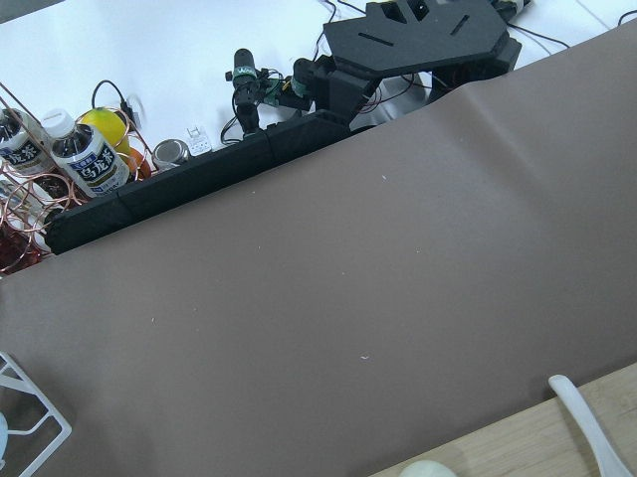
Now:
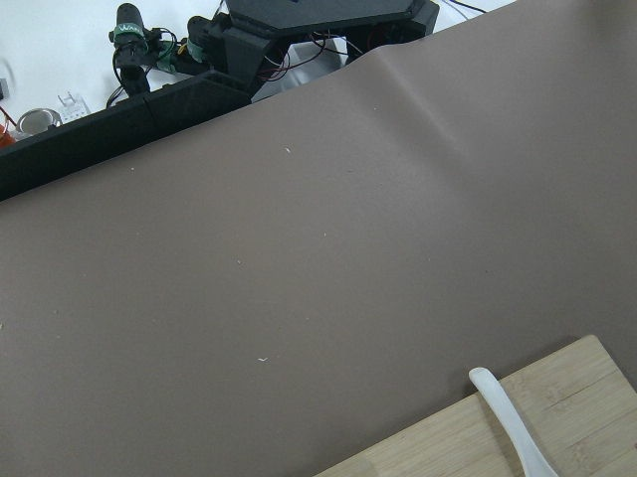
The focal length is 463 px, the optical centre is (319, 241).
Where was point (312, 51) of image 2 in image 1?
[399, 85]
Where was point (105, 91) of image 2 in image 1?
[218, 122]
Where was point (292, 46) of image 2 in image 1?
[382, 80]
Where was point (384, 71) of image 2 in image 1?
[470, 105]
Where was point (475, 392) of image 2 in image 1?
[554, 396]
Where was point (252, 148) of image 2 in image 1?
[352, 175]
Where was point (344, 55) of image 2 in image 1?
[429, 88]
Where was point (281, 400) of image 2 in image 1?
[381, 393]
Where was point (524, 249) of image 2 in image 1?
[602, 271]
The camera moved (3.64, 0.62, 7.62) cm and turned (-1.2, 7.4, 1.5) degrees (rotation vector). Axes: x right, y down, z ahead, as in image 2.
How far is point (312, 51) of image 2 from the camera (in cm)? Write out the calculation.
In image 1: (399, 85)
Lens distortion: small
Without the rotation = (399, 85) rotated by (1.2, -7.4, -1.5) degrees = (335, 75)
Shift in y = 75 − 51 = 24 px
Pixels from centre = 75 − 241 = -166 px
Depth = (focal length × move down − pixels from centre × move ahead) ÷ shift = (463 × 0.62 − (-166) × 7.62) ÷ 24 = (287.06 − (-1264.92)) ÷ 24 = 1551.98 ÷ 24 = 64.7 cm
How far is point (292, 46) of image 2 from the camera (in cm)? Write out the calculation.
In image 1: (382, 80)
Lens distortion: small
Without the rotation = (382, 80) rotated by (1.2, -7.4, -1.5) degrees = (318, 70)
Shift in x = 318 − 292 = 26 px
Pixels from centre = 318 − 319 = -1 px
Depth = (focal length × move right − pixels from centre × move ahead) ÷ shift = (463 × 3.64 − (-1) × 7.62) ÷ 26 = (1685.32 − (-7.62)) ÷ 26 = 1692.94 ÷ 26 = 65.1 cm
